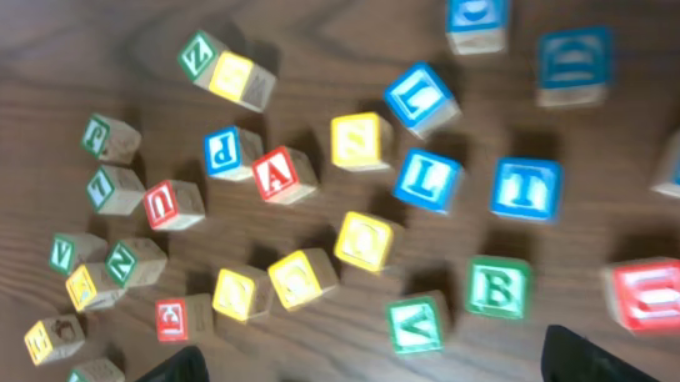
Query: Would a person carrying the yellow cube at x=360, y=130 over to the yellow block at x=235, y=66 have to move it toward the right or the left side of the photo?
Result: Left.
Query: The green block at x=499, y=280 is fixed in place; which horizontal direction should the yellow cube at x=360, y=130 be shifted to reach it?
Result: Right.
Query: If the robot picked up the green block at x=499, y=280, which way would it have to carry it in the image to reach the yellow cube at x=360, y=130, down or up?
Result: Up.
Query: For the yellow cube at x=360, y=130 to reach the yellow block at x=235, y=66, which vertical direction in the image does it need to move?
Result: Up.
